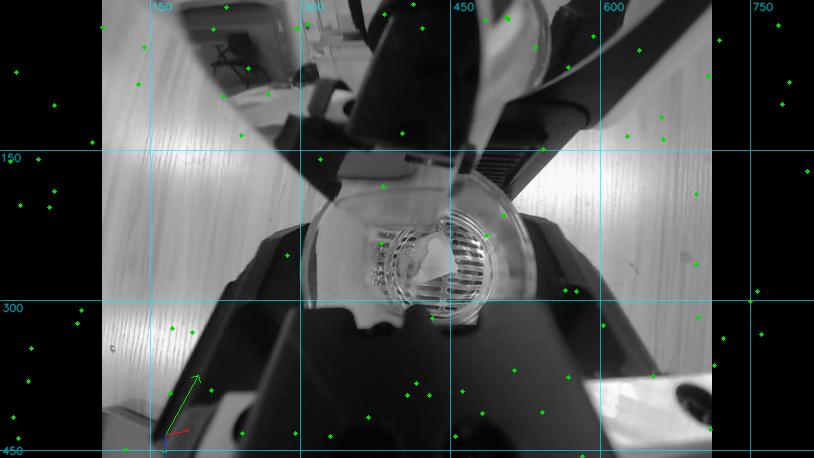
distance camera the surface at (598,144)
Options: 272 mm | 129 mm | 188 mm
188 mm
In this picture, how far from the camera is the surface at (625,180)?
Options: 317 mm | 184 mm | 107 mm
184 mm
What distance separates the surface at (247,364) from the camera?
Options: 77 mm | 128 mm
77 mm
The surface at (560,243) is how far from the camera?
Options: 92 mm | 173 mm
92 mm
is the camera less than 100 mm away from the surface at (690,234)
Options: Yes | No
No
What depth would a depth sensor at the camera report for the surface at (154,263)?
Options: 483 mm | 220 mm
220 mm
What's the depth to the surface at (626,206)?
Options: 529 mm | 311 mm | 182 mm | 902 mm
182 mm
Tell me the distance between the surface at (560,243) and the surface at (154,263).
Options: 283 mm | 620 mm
283 mm
